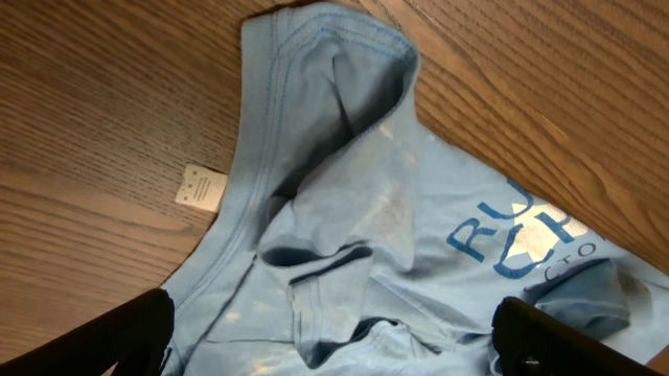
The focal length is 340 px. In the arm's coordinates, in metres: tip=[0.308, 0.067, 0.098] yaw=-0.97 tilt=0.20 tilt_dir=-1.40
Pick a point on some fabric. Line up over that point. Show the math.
Fabric: pixel (370, 245)
Spot straight below the gripper: (299, 152)
Offset right in the picture: about 0.040 m
Offset up in the picture: about -0.059 m
Picture right, in the arm's axes = (cos(yaw), sin(yaw)) = (cos(-0.97), sin(-0.97)) = (0.565, -0.825)
Picture up, in the arm's axes = (-sin(yaw), cos(yaw)) = (0.825, 0.565)
Move = offset right * picture right + offset up * picture up = 0.040 * (0.565, -0.825) + (-0.059) * (0.825, 0.565) = (-0.026, -0.066) m
New position = tip + move = (0.308, 0.067) + (-0.026, -0.066) = (0.282, 0.001) m
Distance to move = sqrt((-0.026)^2 + (-0.066)^2) = 0.071 m
Lined up already (within 0.02 m)? 0.071 >= 0.02, so no
